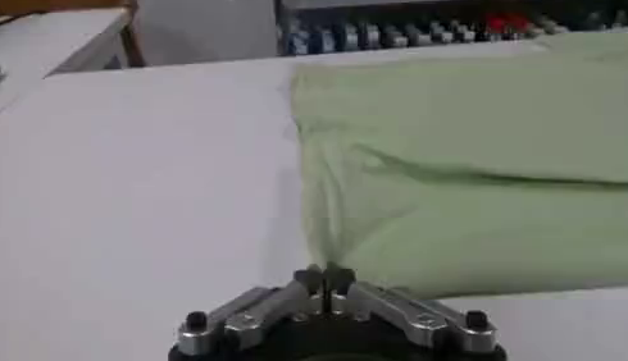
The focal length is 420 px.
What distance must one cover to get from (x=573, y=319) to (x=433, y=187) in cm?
11.8

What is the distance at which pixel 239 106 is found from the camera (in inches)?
16.56

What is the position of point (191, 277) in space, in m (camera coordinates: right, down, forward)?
(-0.069, 0.054, 0.236)

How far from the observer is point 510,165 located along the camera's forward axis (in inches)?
12.42

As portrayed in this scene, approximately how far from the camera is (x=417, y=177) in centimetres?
30.9

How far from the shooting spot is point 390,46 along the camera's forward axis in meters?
1.31

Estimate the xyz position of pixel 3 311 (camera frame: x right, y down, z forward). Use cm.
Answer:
(-16.5, 7.0, 21.8)

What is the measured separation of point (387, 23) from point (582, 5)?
58.1cm

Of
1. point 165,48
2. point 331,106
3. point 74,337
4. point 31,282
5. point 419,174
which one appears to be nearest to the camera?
point 74,337

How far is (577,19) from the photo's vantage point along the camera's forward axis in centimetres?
132.5

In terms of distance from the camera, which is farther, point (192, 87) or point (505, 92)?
point (192, 87)

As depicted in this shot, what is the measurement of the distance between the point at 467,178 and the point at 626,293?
0.12 meters

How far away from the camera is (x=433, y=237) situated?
25.5 centimetres

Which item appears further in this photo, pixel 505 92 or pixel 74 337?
pixel 505 92

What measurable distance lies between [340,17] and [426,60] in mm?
988

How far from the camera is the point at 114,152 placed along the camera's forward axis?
1.153ft

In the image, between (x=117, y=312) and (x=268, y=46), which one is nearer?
(x=117, y=312)

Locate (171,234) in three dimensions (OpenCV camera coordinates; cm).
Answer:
(-9.1, 3.4, 26.6)

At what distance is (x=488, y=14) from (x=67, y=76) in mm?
1269

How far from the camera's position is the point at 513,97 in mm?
415

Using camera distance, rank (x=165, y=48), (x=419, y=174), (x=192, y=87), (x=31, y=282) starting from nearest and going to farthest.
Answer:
(x=31, y=282), (x=419, y=174), (x=192, y=87), (x=165, y=48)

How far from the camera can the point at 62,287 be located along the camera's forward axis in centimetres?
23.1

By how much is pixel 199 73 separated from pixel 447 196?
33.8 centimetres
